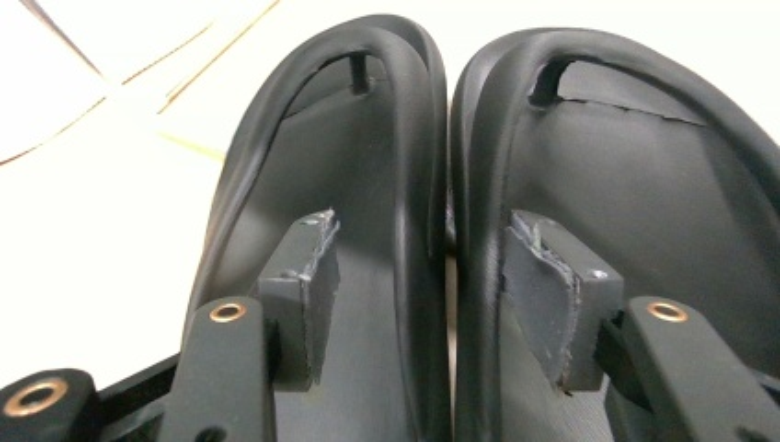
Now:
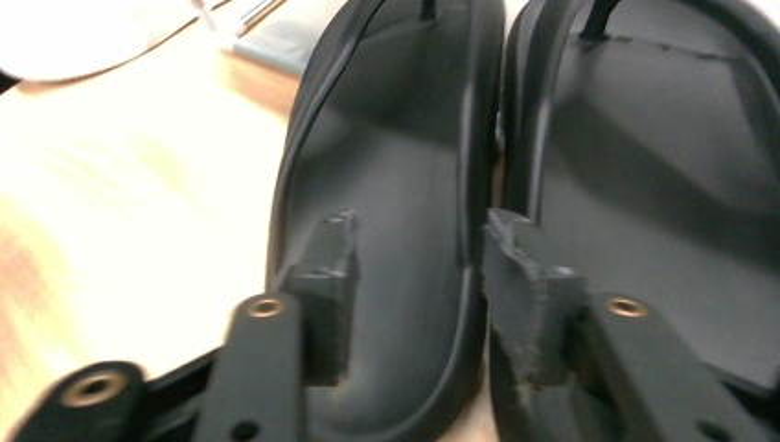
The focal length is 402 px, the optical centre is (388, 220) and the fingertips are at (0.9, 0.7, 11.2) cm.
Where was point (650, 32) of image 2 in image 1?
[606, 93]
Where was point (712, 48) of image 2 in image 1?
[675, 112]
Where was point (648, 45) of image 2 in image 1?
[606, 106]
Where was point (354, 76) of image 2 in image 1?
[278, 167]
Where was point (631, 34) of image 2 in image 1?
[586, 95]
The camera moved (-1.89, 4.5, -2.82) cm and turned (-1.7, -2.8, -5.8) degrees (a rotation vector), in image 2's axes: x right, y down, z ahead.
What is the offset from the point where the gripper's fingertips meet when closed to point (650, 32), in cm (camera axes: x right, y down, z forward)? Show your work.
In image 1: (606, 93)
Lens distortion: small
With the camera's turn undone = (606, 93) rotated by (1.7, 2.8, 5.8) degrees = (647, 101)
Shift in y = 101 - 32 = 69 px
Pixels from centre = 101 - 220 = -119 px
Depth = (focal length × move down - pixels from centre × move ahead) / shift = (402 × 4.5 - (-119) × (-2.82)) / 69 = (1809 - 335.58) / 69 = 1473.42 / 69 = 21.4 cm
Right of the camera ≈ 14.1 cm
Down from the camera ≈ -10.1 cm
Offset = (right, down, depth) - fingertips = (14.1, -10.1, 21.4) - (0.9, 0.7, 11.2) = (13.2, -10.8, 10.2) cm
Between the fingers? no
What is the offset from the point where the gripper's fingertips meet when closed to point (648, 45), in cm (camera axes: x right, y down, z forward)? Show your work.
In image 1: (606, 106)
Lens distortion: small
With the camera's turn undone = (606, 106) rotated by (1.7, 2.8, 5.8) degrees = (646, 114)
Shift in y = 114 - 45 = 69 px
Pixels from centre = 114 - 220 = -106 px
Depth = (focal length × move down - pixels from centre × move ahead) / shift = (402 × 4.5 - (-106) × (-2.82)) / 69 = (1809 - 298.92) / 69 = 1510.08 / 69 = 21.9 cm
Right of the camera ≈ 14.3 cm
Down from the camera ≈ -9.7 cm
Offset = (right, down, depth) - fingertips = (14.3, -9.7, 21.9) - (0.9, 0.7, 11.2) = (13.4, -10.4, 10.7) cm
Between the fingers? no
